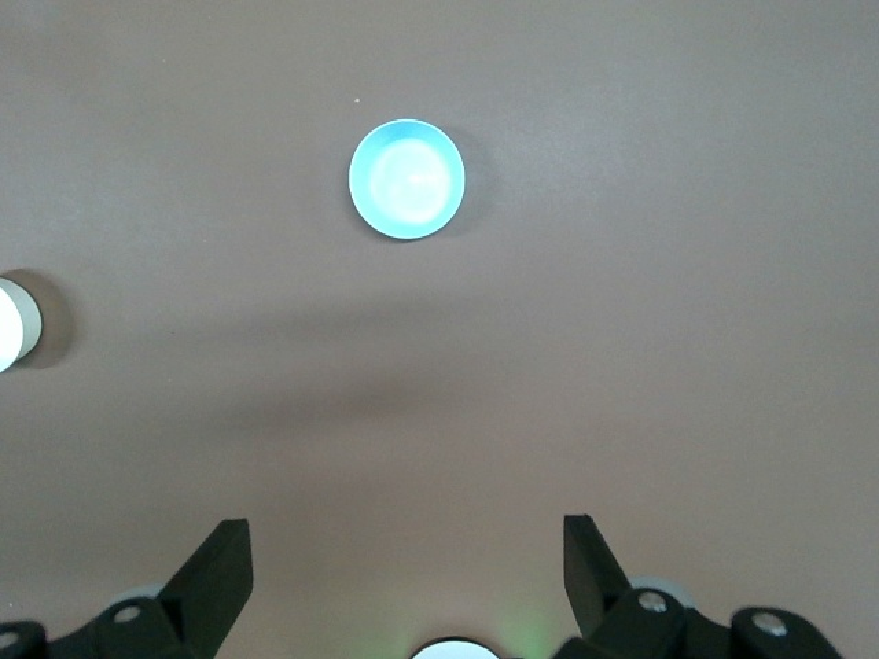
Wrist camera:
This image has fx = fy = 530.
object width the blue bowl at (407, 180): 12.5 centimetres.
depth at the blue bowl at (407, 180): 58.7 centimetres.
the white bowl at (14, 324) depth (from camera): 57.2 centimetres.
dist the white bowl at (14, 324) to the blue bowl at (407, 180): 45.6 centimetres.
